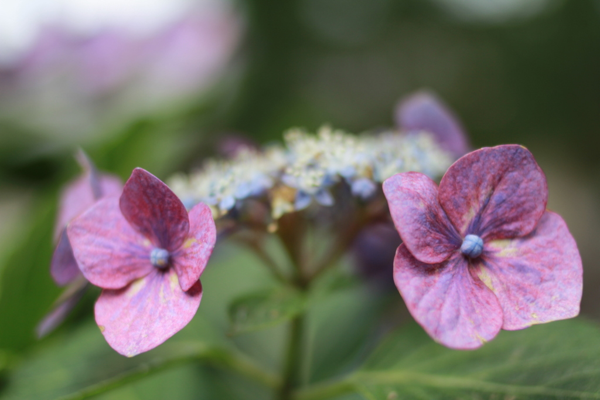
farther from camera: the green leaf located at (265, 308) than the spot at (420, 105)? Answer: No
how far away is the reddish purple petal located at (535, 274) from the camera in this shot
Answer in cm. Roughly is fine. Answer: Roughly 12 centimeters.
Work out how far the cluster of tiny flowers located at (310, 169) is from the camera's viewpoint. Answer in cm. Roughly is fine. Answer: Roughly 14 centimeters from the viewpoint.
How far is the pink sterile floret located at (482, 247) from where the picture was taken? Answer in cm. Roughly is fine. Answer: Around 12 centimeters.
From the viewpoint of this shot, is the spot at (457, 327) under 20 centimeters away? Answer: Yes
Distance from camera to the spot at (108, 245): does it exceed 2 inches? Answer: Yes
